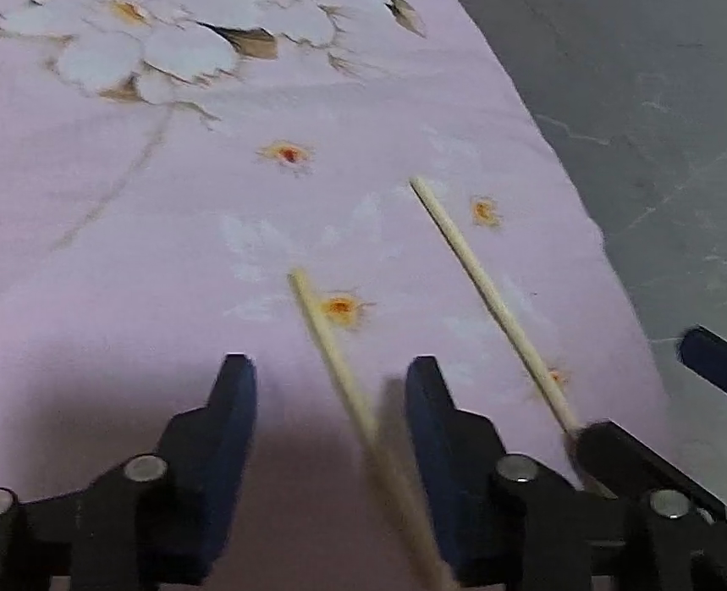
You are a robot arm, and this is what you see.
Okay, the point at <442, 280> versus the pale chopstick at <331, 343>: which one's closer to the camera? Tell me briefly.
The pale chopstick at <331, 343> is in front.
Would the point at <292, 27> be more than 30 cm from the camera in this shot? Write 1 for yes and 0 for no.
0
Where along the depth axis is the point at <605, 217>, counting from the camera? No need to be exact. Tell me briefly.
The camera is 67 cm from the point at <605, 217>.
Measure the pale chopstick at <331, 343> to the point at <605, 217>, straight line. No need to be exact. Tell me briefly.
It comes to 64 cm.
Which is the more distant of the point at <191, 70> and the point at <372, 521>? Tell me briefly.
It's the point at <191, 70>.
